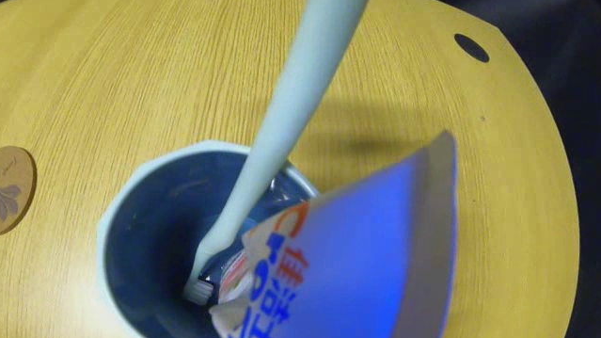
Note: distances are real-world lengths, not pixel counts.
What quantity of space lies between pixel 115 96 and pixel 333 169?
189 mm

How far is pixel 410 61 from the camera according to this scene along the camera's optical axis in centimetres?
29.1

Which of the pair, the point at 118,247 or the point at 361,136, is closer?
the point at 118,247

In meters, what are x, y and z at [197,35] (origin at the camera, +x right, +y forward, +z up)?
(-0.089, 0.256, 0.152)

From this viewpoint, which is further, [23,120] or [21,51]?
[21,51]

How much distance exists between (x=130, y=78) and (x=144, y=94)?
1.13 inches

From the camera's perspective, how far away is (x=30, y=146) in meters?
0.180

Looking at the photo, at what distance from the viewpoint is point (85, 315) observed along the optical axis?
0.139 metres

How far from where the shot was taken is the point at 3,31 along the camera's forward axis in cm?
23.7

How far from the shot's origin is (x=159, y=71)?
9.05 inches

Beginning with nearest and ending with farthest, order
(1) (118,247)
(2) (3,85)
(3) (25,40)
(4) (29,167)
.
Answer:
1. (1) (118,247)
2. (4) (29,167)
3. (2) (3,85)
4. (3) (25,40)

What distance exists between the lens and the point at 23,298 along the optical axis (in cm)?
13.0

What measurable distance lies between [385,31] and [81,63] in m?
0.326

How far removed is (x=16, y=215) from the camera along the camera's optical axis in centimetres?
15.2

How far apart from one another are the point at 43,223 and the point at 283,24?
302 mm

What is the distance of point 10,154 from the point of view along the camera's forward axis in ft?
0.562

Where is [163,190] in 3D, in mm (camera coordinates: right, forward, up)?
(-51, 104, -9)

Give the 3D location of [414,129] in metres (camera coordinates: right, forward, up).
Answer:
(0.101, 0.249, 0.041)

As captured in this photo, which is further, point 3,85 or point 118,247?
point 3,85

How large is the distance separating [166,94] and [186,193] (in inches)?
5.70

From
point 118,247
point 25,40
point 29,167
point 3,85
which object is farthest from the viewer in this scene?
point 25,40

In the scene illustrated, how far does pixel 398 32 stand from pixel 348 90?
14.8cm

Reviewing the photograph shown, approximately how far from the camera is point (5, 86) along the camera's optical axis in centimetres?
20.0
